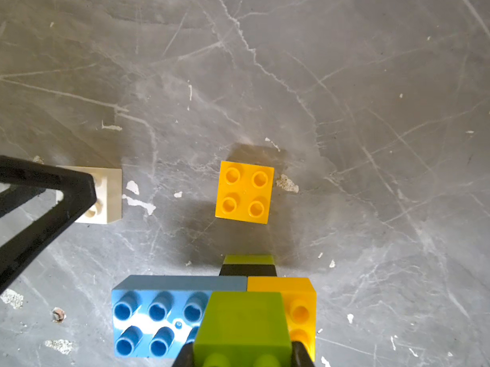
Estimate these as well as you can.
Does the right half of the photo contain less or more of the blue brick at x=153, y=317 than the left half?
Less.
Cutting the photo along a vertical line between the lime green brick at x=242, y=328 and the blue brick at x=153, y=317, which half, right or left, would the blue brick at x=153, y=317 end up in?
Left.
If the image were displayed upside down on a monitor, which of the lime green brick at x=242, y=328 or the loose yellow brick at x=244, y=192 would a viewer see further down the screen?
The loose yellow brick.
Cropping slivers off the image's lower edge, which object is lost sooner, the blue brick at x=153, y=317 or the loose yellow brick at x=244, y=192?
The blue brick.
